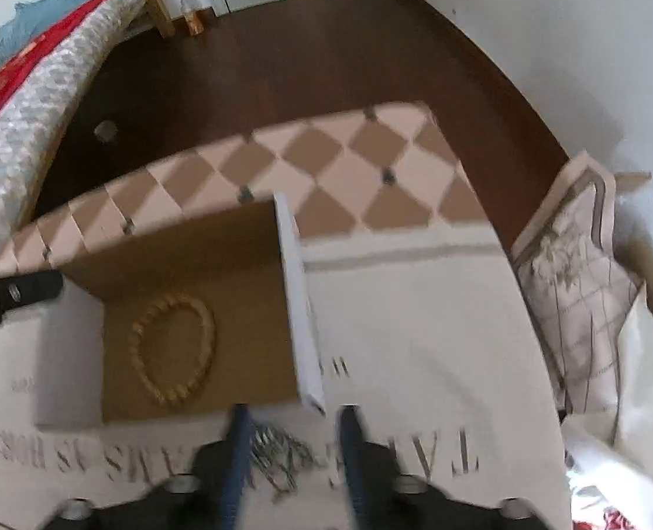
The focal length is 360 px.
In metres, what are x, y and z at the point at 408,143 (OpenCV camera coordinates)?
(0.076, -0.113, 0.313)

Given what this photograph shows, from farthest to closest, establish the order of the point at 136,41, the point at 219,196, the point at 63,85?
the point at 136,41 → the point at 63,85 → the point at 219,196

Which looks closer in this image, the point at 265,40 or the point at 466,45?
the point at 466,45

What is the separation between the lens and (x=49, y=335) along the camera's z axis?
0.622ft

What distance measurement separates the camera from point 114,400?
0.227 m

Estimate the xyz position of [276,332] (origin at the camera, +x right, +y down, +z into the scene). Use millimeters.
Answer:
(-34, 46, 241)

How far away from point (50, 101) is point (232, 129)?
567 millimetres

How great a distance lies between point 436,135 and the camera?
318 mm

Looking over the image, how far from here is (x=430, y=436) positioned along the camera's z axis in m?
0.198

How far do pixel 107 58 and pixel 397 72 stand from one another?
1678 millimetres

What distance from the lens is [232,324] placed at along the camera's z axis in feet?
0.808

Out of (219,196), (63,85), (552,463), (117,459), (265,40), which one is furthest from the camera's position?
(265,40)

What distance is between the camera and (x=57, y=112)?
0.586 metres

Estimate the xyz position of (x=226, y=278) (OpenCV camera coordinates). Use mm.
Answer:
(-75, 9, 264)

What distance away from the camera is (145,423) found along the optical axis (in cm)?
15.0

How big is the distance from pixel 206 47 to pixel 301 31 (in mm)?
436

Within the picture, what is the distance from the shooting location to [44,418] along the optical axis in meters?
0.161

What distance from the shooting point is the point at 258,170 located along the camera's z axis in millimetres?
315

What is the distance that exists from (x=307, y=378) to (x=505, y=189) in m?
0.872

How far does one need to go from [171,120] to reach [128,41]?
1.070 meters

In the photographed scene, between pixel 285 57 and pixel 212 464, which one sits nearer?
pixel 212 464

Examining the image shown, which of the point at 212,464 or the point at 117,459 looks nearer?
the point at 212,464

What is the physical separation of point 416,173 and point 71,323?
11.80 inches
